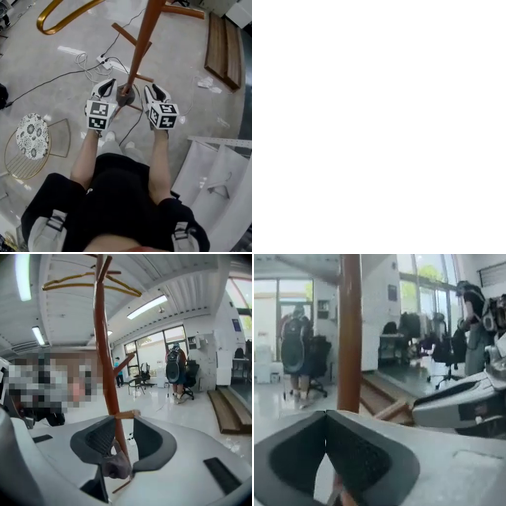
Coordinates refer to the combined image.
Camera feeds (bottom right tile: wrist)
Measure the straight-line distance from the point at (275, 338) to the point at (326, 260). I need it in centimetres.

244.0 cm

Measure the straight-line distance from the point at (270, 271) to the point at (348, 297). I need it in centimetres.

379.4 cm

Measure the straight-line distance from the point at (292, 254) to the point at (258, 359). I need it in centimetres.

259.0 cm

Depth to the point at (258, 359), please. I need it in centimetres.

237.1 cm

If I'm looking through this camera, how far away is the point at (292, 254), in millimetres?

1972 mm

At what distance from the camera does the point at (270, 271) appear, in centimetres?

202.1 cm

